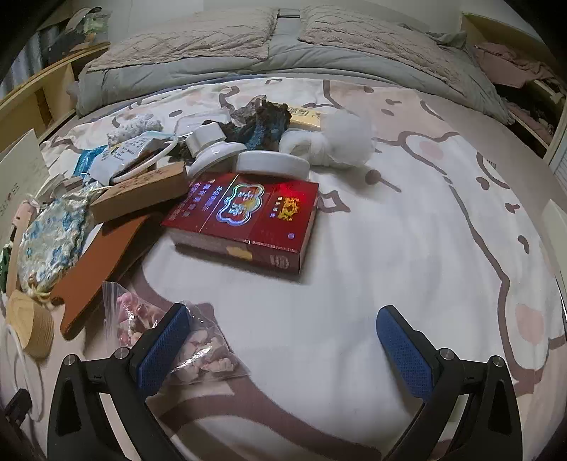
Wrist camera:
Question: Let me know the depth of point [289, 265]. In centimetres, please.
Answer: The camera is 11.2 cm from point [289, 265].

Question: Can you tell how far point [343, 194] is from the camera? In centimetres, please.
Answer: Close to 15.8 cm.

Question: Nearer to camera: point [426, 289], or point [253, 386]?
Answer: It looks like point [253, 386] is nearer.

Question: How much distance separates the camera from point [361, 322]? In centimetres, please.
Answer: Point [361, 322] sits about 10.2 cm away.

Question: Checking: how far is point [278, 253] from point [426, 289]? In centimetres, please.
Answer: About 9.2 cm.

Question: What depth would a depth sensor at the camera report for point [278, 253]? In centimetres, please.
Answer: I'd say 10.7 cm.

